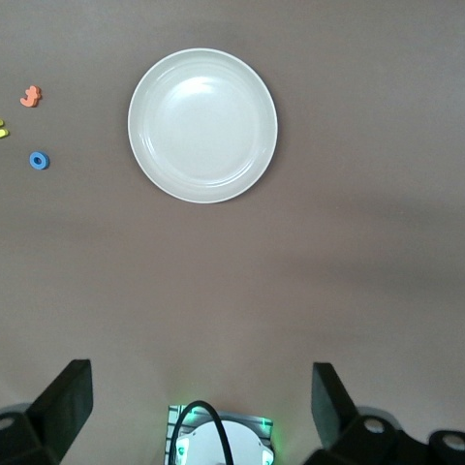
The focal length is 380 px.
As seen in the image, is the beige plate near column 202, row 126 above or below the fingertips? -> above
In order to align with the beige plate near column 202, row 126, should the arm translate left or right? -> left
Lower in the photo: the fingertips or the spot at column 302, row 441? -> the spot at column 302, row 441
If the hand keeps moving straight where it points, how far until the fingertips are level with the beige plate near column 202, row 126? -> 370 millimeters
